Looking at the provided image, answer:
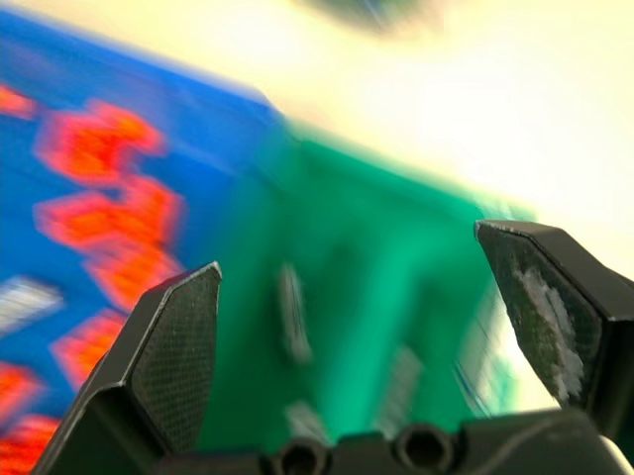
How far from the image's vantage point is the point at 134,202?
0.213 metres

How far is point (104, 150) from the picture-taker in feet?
0.721

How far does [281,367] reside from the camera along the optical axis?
0.198m

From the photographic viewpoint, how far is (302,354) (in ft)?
0.664

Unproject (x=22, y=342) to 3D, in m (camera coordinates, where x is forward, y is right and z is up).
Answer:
(0.188, -0.141, -0.051)

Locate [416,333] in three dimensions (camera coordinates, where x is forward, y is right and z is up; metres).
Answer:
(0.216, 0.058, -0.054)

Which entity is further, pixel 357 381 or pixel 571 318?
pixel 357 381

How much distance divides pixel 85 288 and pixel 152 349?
158 mm

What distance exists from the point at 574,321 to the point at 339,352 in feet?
0.500

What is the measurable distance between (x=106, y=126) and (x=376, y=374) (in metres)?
0.206

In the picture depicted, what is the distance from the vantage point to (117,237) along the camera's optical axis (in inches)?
8.15

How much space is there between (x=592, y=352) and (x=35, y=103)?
27.5 cm

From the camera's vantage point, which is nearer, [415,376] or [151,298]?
[151,298]

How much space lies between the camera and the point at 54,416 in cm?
18.0

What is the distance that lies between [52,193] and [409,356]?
0.697 ft

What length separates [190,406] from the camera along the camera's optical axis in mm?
76

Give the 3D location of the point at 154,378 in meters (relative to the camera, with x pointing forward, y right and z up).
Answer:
(0.066, -0.027, -0.024)

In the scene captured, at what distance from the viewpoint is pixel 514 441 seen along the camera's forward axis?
0.045 m

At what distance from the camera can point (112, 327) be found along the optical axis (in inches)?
7.62

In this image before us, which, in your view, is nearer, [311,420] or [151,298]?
[151,298]
